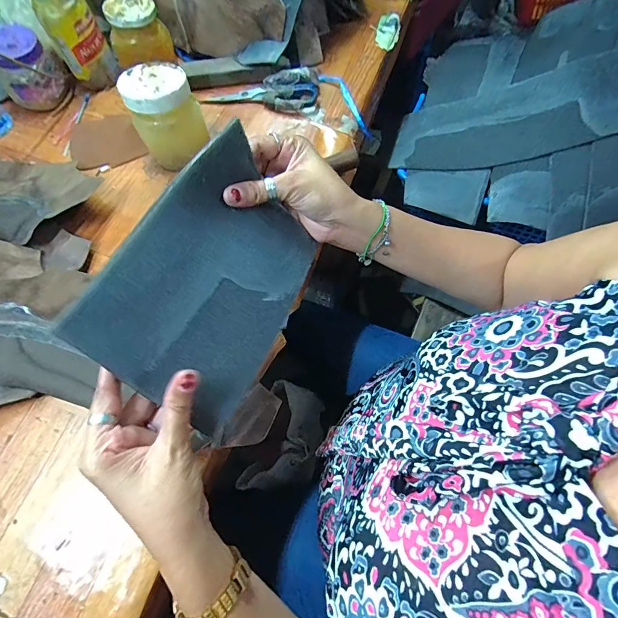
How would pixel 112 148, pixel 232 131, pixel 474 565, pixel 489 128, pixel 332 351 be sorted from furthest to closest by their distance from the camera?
pixel 332 351 → pixel 489 128 → pixel 112 148 → pixel 232 131 → pixel 474 565

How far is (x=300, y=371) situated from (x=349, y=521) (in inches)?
22.76

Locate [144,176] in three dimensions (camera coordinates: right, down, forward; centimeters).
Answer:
(-23.5, -18.9, 52.5)

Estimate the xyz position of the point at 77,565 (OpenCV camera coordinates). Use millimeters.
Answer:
(-211, 234, 335)

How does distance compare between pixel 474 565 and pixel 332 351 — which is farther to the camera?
pixel 332 351

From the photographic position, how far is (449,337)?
296 mm

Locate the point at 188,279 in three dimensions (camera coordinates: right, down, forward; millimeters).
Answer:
(-93, -23, 284)

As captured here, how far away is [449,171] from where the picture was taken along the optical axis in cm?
64.3

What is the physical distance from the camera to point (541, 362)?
214 millimetres

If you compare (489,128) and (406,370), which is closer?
(406,370)

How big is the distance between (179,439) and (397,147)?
0.635 metres

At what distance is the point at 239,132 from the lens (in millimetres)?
290

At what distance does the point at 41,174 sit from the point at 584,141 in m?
0.803

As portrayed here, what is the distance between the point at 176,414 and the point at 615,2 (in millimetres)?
857

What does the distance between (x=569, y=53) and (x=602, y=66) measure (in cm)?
6.0

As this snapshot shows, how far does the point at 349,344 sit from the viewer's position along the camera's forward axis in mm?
803

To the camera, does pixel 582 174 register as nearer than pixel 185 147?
No

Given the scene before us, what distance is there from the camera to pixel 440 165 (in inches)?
25.68

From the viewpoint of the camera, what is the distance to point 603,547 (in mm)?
138

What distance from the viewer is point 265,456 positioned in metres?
0.565

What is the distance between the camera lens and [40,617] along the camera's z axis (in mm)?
321

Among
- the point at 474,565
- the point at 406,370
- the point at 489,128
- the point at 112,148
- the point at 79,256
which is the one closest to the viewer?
the point at 474,565

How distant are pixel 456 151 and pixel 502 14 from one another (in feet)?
4.003
